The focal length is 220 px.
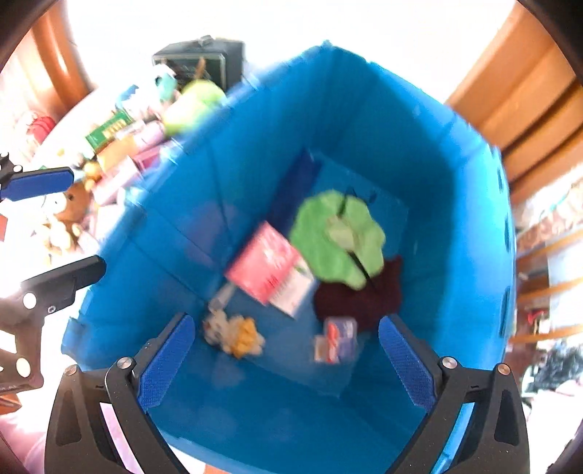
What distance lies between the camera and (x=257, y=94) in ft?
0.646

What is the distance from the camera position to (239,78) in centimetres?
57.6

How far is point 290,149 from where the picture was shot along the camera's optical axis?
432 mm

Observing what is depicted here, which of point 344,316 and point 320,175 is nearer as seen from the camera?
point 344,316

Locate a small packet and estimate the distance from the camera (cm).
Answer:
[336,341], 38.3 cm

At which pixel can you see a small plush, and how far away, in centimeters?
(237, 331), 37.3 centimeters

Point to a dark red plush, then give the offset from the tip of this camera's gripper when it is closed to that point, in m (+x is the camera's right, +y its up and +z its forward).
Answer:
[364,295], offset (0.147, -0.059, 0.297)

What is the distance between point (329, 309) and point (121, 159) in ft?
1.842

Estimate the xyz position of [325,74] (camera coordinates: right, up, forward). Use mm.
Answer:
(67, 327, 330)

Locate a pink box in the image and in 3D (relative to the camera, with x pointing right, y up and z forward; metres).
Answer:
(265,263), at (-0.041, -0.026, 0.380)

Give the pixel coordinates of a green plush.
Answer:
(335, 237)

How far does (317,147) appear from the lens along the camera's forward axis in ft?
1.737

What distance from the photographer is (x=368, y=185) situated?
21.32 inches

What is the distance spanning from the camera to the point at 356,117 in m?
0.412

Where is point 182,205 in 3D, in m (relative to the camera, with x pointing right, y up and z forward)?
(-0.097, 0.038, 0.184)

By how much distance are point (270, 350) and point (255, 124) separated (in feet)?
1.236

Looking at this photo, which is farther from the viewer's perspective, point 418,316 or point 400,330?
point 418,316

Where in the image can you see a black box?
(207,54)

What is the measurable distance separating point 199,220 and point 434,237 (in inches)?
16.40

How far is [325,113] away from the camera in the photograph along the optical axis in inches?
17.12

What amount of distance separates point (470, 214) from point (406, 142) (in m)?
0.211

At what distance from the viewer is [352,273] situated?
1.448 feet

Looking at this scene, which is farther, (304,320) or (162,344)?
(304,320)
